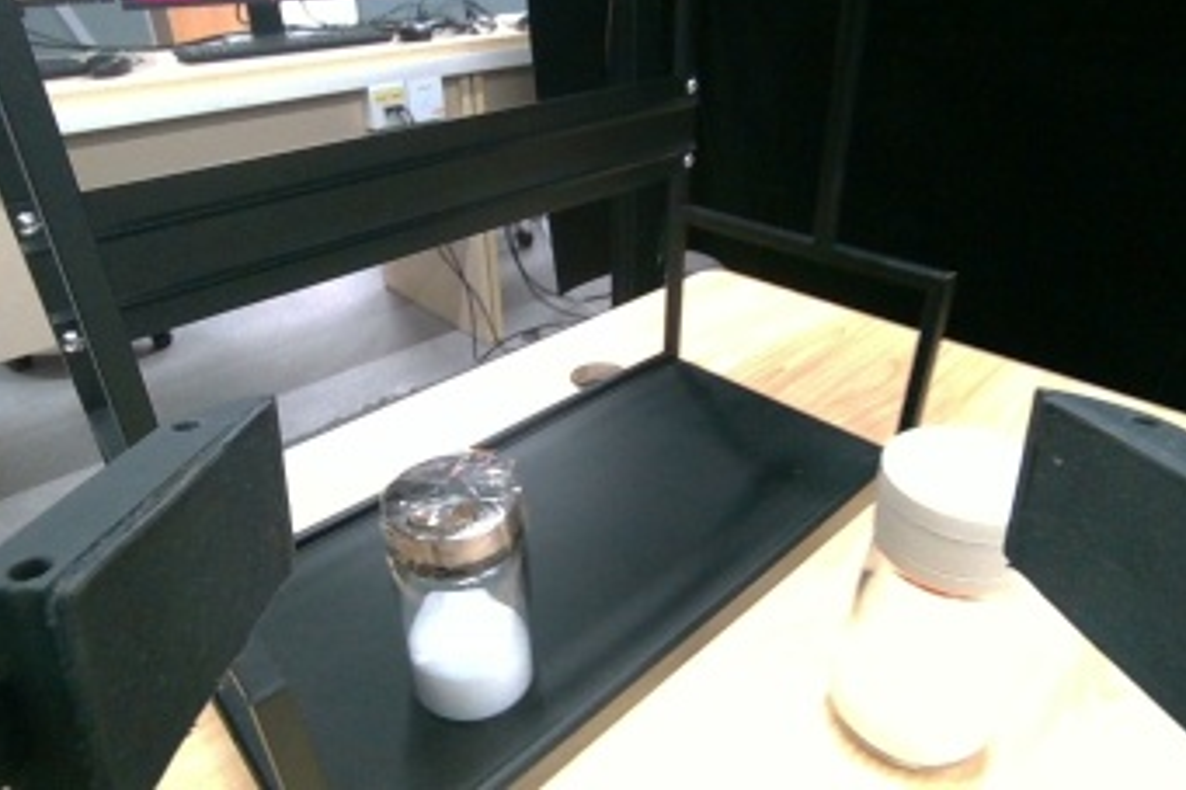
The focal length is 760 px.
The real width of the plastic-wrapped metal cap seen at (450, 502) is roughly 5.1 centimetres.
